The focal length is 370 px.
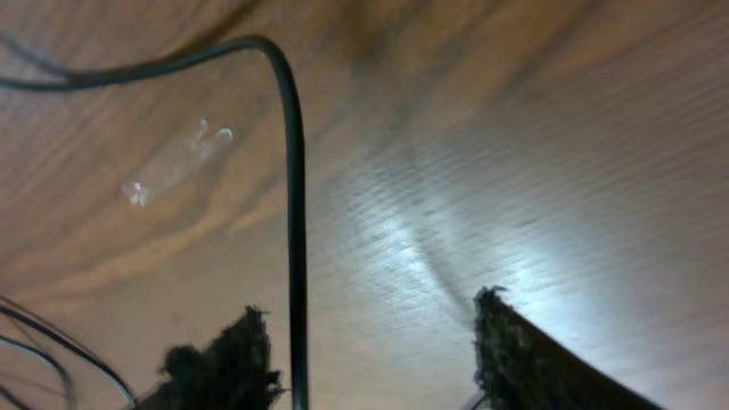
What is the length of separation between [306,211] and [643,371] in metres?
0.185

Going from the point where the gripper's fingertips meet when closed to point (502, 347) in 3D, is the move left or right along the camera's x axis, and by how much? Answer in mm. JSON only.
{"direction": "right", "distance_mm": 29}

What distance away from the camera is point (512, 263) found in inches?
6.67

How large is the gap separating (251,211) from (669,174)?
0.180 metres

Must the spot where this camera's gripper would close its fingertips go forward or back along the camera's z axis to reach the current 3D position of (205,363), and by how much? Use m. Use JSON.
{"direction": "back", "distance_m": 0.025}

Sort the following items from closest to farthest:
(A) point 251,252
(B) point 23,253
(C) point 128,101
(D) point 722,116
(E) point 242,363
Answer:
1. (E) point 242,363
2. (D) point 722,116
3. (C) point 128,101
4. (A) point 251,252
5. (B) point 23,253

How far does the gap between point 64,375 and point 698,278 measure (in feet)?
1.503

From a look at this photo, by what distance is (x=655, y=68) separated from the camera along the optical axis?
12.2 cm

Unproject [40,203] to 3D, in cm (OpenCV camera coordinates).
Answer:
(-19.6, 0.0, 22.4)

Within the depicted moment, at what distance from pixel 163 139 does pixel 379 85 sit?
11.1cm

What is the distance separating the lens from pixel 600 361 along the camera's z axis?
0.185 m

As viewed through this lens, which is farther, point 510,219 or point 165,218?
point 165,218

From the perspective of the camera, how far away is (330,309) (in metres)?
0.210

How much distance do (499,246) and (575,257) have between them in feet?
0.106

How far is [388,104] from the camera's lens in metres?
0.148

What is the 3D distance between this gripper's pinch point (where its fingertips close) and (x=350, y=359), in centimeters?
14.6

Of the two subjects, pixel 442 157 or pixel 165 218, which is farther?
pixel 165 218

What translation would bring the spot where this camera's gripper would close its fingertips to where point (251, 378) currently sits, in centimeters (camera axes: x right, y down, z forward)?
(-2.6, 0.7, -0.7)

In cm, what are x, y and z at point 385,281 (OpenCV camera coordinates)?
(1.3, 4.1, 19.2)

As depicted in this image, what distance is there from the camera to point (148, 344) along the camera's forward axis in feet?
0.890

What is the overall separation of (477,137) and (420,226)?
4.8 cm

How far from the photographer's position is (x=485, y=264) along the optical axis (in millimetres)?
173

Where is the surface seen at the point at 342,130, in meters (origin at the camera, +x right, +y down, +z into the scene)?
(-0.008, -0.031, 0.158)

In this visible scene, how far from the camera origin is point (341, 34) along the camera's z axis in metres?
0.139

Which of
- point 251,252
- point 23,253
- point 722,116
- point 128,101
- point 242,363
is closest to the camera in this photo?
point 242,363

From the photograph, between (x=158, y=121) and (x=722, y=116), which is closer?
(x=722, y=116)

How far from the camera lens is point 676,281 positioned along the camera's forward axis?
156 mm
